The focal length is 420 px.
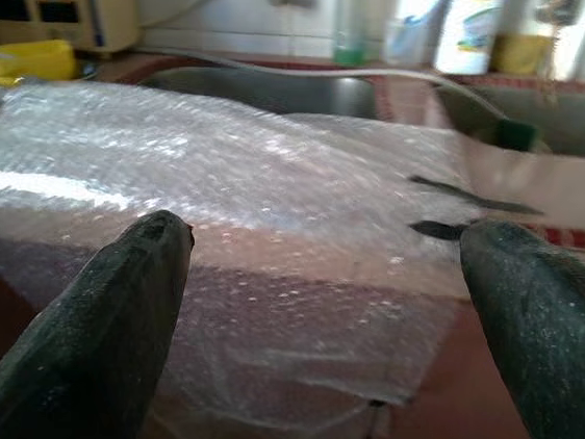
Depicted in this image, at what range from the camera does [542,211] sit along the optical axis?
1.159 ft

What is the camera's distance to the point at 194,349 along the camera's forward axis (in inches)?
18.31

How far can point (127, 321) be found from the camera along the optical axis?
0.066 metres

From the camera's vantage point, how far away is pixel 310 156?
37.2cm

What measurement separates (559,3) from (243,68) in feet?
1.784

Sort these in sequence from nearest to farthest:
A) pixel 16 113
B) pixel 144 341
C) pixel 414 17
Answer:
pixel 144 341
pixel 16 113
pixel 414 17

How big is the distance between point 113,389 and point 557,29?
868mm

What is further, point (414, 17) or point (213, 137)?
point (414, 17)

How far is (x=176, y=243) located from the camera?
0.090m

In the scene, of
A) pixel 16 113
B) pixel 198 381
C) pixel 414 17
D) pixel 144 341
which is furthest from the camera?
pixel 414 17

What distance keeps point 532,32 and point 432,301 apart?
665 millimetres

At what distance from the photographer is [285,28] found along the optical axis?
0.805 meters

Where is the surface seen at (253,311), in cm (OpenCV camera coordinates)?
(-3.7, 8.6, 39.4)

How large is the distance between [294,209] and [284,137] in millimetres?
94

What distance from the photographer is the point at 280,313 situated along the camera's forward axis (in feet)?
1.265

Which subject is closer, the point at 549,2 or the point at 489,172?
the point at 489,172

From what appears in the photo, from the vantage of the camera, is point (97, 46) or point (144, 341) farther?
point (97, 46)

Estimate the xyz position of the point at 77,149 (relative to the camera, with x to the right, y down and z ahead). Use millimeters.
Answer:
(-200, -66, 381)

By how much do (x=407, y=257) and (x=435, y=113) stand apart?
12.64 inches

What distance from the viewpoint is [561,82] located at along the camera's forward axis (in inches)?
28.71

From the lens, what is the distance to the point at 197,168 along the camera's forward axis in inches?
14.09

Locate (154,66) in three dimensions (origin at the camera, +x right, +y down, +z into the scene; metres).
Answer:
(-0.252, -0.281, 0.744)

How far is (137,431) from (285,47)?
0.845 meters
